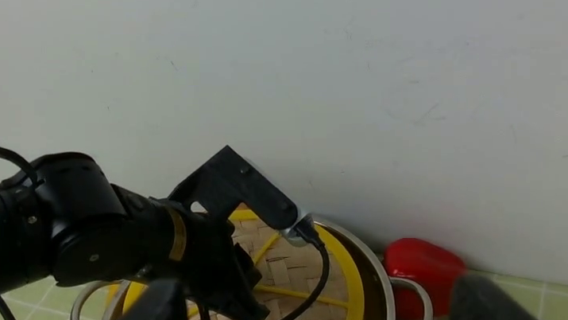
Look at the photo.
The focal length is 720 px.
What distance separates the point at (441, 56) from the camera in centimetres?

Approx. 61.3 cm

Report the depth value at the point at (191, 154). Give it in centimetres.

Approx. 81.3 cm

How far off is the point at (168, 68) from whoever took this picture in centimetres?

Approx. 73.4 cm

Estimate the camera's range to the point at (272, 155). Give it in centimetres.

Approx. 76.9 cm

